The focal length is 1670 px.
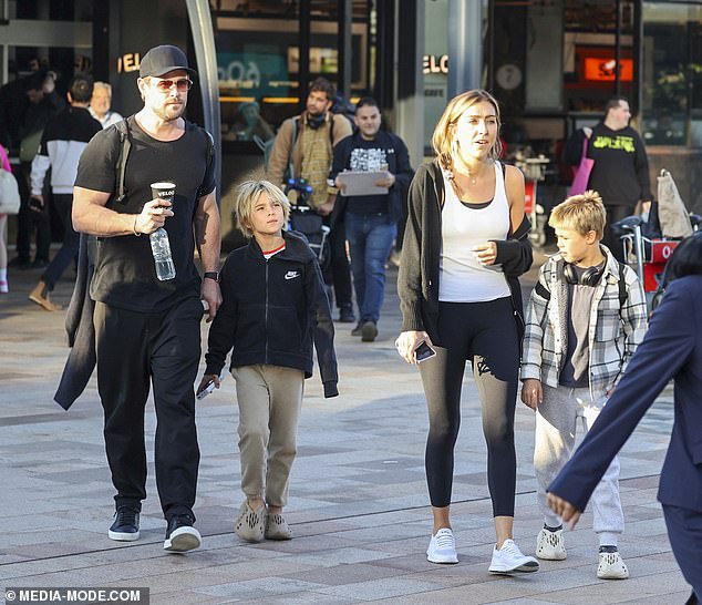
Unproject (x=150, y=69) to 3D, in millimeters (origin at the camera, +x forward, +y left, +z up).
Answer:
(6555, 788, 914)

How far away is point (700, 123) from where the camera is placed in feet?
75.6

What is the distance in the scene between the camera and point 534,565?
6152 millimetres

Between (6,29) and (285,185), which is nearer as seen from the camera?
(285,185)

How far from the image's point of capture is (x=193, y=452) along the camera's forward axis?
6605 millimetres

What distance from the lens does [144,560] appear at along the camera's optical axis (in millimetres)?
6328

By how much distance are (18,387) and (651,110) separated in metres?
14.1

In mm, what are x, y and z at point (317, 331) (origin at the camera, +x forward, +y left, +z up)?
(6832, 138, -120)

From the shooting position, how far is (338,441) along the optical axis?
8.99 meters

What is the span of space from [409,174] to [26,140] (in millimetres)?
6913

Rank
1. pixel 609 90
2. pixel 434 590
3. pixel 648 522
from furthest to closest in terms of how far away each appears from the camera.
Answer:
pixel 609 90
pixel 648 522
pixel 434 590

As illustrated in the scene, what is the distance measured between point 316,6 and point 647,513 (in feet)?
44.2

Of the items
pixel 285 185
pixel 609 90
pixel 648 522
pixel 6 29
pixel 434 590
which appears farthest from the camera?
pixel 609 90

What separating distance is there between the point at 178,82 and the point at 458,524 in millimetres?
2186

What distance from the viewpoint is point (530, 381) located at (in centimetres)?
645

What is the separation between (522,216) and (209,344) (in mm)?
1388

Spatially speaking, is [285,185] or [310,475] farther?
[285,185]

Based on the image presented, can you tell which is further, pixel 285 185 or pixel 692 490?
pixel 285 185

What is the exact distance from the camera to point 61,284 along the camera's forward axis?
1727cm

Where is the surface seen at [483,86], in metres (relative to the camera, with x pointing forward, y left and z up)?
(23.52, -1.86, 3.03)

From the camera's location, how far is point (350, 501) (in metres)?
7.46

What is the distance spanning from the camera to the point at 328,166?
13688 millimetres

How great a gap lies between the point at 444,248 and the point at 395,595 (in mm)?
1366
